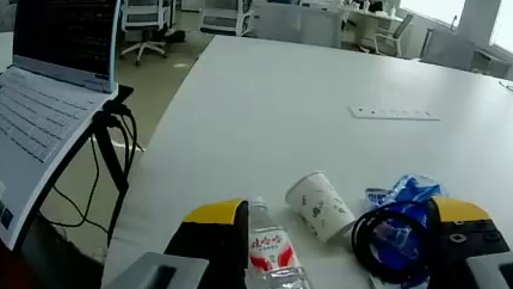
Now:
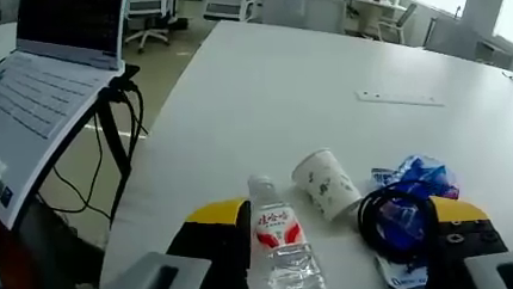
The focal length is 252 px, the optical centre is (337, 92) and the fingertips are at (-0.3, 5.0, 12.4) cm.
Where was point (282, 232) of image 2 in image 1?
[276, 256]
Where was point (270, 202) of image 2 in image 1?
[263, 226]
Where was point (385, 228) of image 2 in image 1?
[379, 249]
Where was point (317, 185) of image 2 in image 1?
[310, 208]
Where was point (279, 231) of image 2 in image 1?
[273, 254]
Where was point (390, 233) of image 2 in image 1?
[384, 254]
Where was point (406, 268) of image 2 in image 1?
[400, 287]
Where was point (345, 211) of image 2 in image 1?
[339, 233]
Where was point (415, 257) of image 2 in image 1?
[409, 277]
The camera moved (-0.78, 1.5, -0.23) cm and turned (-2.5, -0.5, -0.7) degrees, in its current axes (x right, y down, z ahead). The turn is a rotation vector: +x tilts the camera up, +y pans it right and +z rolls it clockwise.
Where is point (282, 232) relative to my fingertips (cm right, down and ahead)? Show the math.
In image 1: (276, 256)
Lens distortion: too large to triangulate
Depth by eye ≈ 21.8 cm
Right of the camera ≈ -5.4 cm
Down from the camera ≈ 14.0 cm
From the fingertips = (right, down, depth) − fingertips = (-5.4, 14.0, 21.8) − (-0.3, 5.0, 12.4) = (-5.1, 9.0, 9.4) cm
If I closed now, would that point be between the fingertips? no
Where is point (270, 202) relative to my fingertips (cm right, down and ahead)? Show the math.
In image 1: (263, 226)
Lens distortion: too large to triangulate
Depth by eye ≈ 25.2 cm
Right of the camera ≈ -7.4 cm
Down from the camera ≈ 12.2 cm
From the fingertips = (right, down, depth) − fingertips = (-7.4, 12.2, 25.2) − (-0.3, 5.0, 12.4) = (-7.1, 7.2, 12.8) cm
If I closed now, would that point be between the fingertips? no
